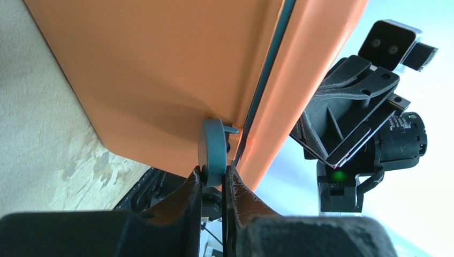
(1) How much left-right adjustment before the fingers are lined up with the grey-blue latch?
Solution: Left by 0.2 cm
